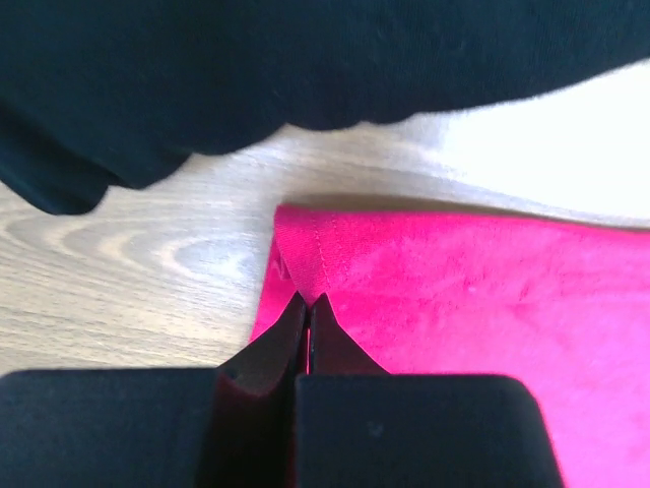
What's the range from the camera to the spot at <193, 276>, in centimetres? About 16.3 centimetres.
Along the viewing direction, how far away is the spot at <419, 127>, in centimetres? About 14.4 centimetres.
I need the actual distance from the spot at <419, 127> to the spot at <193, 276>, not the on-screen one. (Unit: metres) About 0.106 metres.
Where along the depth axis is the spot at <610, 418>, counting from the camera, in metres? About 0.187 metres.
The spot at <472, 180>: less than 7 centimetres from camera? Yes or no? No.
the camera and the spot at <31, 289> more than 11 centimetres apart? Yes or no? Yes.
